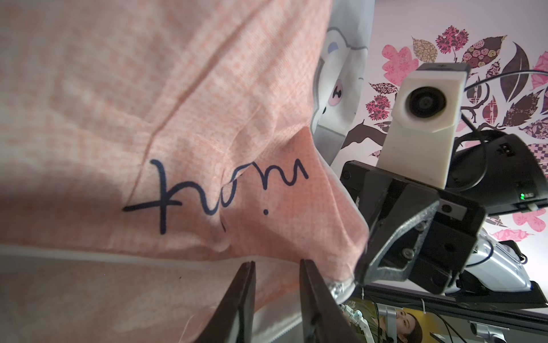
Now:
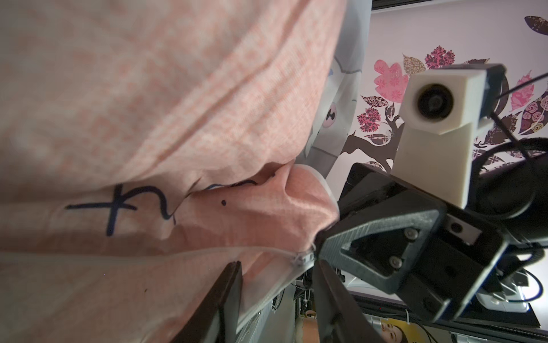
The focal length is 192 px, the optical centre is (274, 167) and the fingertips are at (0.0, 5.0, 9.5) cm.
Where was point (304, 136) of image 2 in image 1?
[307, 100]
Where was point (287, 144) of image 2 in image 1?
[290, 104]
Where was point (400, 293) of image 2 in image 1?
[412, 277]
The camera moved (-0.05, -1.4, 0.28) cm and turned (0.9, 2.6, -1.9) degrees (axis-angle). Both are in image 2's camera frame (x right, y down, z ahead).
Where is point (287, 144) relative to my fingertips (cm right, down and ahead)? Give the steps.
Match in image 1: (290, 104)
Lens distortion: small, but non-square pixels can throw off triangulation
Estimated depth ≈ 9.9 cm
Right of the camera = (x - centre x) × depth / focal length = (287 - 274) × 9.9 / 192 = 0.7 cm
Down from the camera = (y - centre y) × depth / focal length = (144 - 167) × 9.9 / 192 = -1.2 cm
From the fingertips = (right, down, depth) - fingertips = (0.7, -1.2, 9.9) - (0.0, 5.0, 9.5) = (0.7, -6.2, 0.4) cm
Between the fingers? no
